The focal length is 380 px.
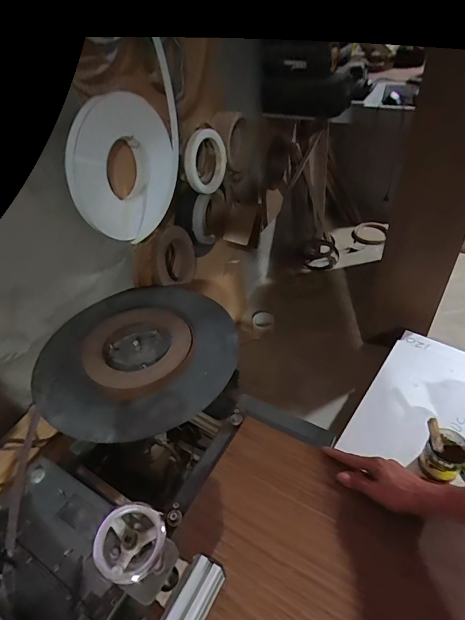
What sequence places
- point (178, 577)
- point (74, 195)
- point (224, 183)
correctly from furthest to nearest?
1. point (224, 183)
2. point (74, 195)
3. point (178, 577)

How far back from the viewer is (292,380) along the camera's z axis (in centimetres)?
190.6

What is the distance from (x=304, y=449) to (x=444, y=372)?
0.930m

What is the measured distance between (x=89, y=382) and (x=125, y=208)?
46.1 cm

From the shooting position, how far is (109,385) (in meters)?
0.800

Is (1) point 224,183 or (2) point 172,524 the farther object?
(1) point 224,183

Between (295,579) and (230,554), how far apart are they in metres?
0.097

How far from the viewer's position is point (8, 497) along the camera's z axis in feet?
2.167

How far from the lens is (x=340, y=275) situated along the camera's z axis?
2.266 m

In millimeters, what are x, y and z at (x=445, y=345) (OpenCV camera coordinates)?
(832, 137, 1472)

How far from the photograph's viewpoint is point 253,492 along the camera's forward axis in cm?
61.7

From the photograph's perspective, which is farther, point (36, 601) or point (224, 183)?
point (224, 183)

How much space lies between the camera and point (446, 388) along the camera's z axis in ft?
4.269

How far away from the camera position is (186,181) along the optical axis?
115.6 centimetres

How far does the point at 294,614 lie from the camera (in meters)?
0.498

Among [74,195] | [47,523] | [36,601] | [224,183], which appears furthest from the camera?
[224,183]

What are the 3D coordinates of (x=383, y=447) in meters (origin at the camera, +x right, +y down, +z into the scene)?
(0.524, 0.478, 1.312)

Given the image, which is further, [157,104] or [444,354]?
[444,354]

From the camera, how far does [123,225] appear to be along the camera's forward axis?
0.999m

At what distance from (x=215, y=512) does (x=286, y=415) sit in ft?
0.736

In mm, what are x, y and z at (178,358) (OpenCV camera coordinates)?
(-122, 109, 844)

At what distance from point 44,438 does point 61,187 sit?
0.573m

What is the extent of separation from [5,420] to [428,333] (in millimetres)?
1764
